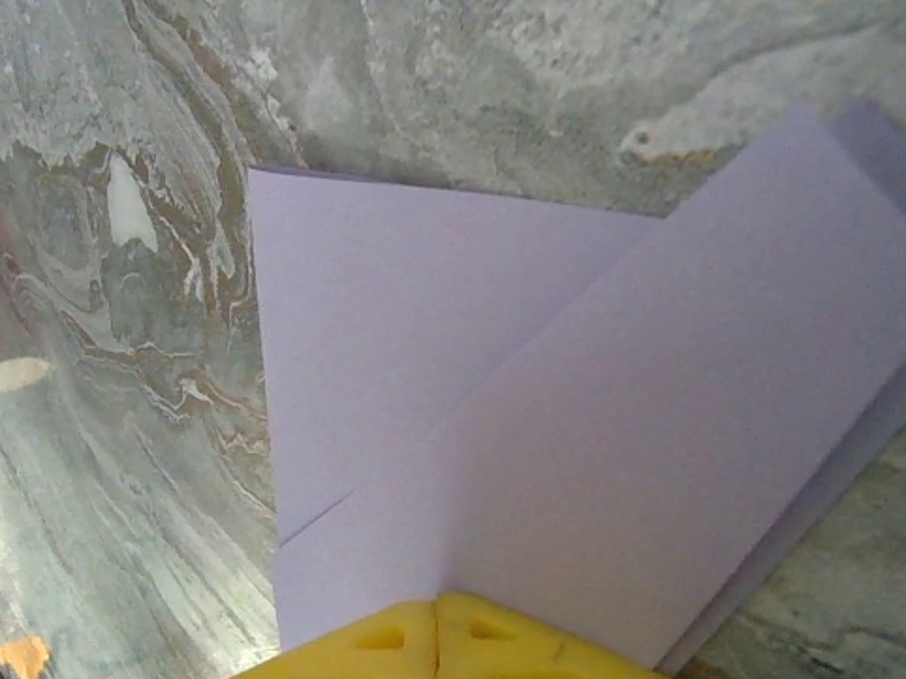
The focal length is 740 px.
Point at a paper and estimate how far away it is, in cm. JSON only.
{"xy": [630, 463], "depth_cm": 6.8}
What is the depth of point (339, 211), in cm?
9.0
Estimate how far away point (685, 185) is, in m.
0.058
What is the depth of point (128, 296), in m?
0.151
